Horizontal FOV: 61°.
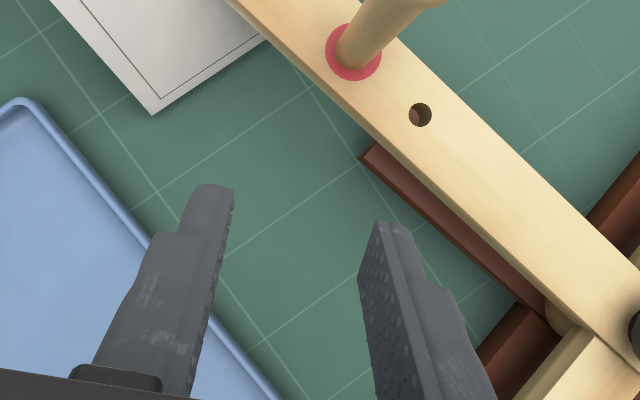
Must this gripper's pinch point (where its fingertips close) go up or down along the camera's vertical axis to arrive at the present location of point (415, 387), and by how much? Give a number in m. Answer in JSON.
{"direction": "down", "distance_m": 0.023}

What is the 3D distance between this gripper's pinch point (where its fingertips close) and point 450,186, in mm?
114

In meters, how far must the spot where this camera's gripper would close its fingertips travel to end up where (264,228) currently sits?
0.16

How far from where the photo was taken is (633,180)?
318 mm

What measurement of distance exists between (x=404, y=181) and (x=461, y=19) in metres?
0.10

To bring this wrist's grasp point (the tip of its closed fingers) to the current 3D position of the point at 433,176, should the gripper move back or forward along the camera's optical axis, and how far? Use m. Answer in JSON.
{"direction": "forward", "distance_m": 0.091}

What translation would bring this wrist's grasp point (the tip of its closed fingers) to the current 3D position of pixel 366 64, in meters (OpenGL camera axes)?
(0.026, 0.067, -0.078)

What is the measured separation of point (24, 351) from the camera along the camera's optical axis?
0.29m

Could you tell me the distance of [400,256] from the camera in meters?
0.13

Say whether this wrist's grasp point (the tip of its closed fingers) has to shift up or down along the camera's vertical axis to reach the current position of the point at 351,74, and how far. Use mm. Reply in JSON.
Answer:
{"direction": "up", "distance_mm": 64}

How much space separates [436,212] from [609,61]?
146 millimetres

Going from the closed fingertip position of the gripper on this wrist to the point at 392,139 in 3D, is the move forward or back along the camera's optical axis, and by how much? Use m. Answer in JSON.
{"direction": "forward", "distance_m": 0.088}

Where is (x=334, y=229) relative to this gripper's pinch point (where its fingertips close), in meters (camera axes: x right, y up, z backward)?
(0.014, -0.007, -0.160)

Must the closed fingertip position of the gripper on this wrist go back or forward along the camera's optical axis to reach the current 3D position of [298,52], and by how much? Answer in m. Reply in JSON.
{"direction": "forward", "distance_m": 0.081}

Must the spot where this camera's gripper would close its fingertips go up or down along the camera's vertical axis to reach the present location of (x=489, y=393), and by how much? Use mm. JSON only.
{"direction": "down", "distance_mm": 24}

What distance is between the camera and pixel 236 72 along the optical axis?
0.30 meters

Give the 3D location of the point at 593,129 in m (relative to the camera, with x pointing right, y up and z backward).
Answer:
(0.165, 0.043, -0.330)

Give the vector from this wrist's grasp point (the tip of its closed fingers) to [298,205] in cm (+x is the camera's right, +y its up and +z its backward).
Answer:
(-0.6, 0.7, -15.7)

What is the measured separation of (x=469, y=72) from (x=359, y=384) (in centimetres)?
19.2

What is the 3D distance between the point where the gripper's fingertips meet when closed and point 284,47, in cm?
11.4
